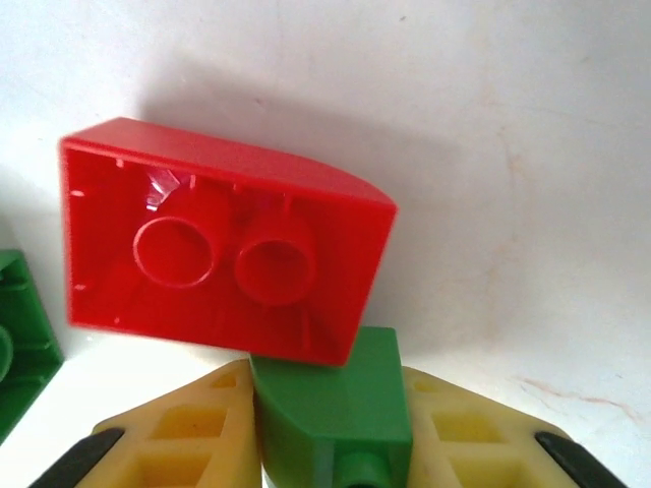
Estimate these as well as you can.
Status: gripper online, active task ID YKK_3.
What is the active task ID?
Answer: YKK_3
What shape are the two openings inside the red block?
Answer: The two openings are round.
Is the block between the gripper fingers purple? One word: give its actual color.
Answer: Green
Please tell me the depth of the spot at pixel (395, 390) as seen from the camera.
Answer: Approximately 7.1 cm.
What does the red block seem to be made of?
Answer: Shiny hard plastic
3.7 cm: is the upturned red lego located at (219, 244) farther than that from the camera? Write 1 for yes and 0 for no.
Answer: 1
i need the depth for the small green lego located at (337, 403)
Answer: Approximately 6.8 cm.
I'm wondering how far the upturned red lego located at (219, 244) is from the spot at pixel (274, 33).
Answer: Approximately 3.8 cm.
